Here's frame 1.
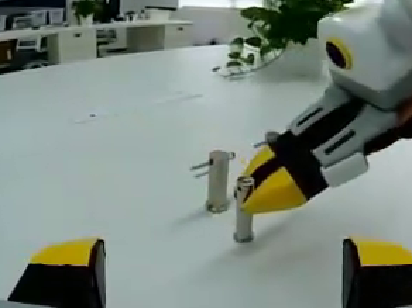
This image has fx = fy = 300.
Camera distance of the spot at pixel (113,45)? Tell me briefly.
About 416.2 centimetres.
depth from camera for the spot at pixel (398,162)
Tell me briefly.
Roughly 40.4 centimetres.
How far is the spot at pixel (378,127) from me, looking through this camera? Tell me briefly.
Maybe 17.7 centimetres.
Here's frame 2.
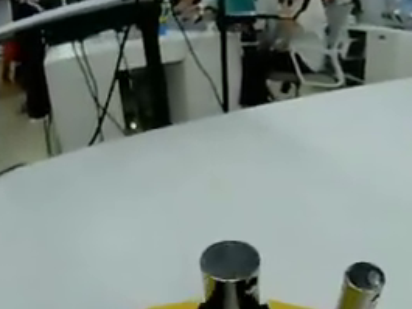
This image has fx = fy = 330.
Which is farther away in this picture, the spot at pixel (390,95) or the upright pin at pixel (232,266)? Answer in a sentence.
That's the spot at pixel (390,95).
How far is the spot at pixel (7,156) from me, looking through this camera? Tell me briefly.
232.8 centimetres, roughly.
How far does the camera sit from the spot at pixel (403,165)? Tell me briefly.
Approximately 27.6 centimetres.
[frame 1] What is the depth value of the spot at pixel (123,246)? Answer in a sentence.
It's roughly 26.1 centimetres from the lens.
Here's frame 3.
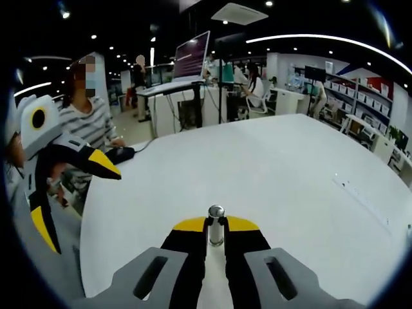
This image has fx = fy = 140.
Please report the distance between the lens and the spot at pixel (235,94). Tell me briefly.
Close to 208.2 centimetres.
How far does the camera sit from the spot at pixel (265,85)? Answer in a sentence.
The camera is 190.4 centimetres from the spot at pixel (265,85).
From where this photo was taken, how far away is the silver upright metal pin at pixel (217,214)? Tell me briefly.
Somewhere near 10.7 centimetres.
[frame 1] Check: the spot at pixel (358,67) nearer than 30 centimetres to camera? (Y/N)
Y.
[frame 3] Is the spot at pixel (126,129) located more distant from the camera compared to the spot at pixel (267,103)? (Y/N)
N.
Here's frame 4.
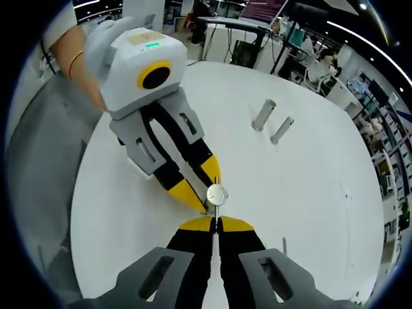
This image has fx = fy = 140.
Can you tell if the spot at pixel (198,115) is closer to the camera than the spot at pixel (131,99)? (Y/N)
N.
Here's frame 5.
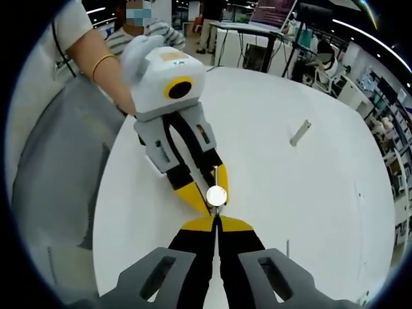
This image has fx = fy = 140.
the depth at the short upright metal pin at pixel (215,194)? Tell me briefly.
12.6 centimetres from the camera.
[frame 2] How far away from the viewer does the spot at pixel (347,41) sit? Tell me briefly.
Close to 310.1 centimetres.
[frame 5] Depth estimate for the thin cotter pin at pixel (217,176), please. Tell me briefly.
15.2 centimetres, roughly.
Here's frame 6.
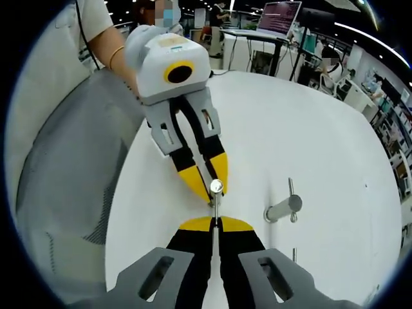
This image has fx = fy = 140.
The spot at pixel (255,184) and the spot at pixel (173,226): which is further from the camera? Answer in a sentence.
The spot at pixel (255,184) is further away.
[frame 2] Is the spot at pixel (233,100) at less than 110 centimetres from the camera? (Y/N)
N.
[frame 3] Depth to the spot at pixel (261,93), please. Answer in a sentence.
The camera is 187.1 centimetres from the spot at pixel (261,93).
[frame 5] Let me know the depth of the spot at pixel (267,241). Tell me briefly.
15.3 centimetres, roughly.
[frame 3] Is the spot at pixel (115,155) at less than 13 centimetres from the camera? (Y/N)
N.
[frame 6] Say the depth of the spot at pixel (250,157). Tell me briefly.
About 22.3 centimetres from the camera.
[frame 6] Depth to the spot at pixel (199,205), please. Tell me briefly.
Depth: 17.7 centimetres.
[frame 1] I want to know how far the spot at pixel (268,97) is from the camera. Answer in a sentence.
I'd say 67.2 centimetres.
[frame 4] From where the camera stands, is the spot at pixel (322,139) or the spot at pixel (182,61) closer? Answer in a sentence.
The spot at pixel (182,61) is closer to the camera.
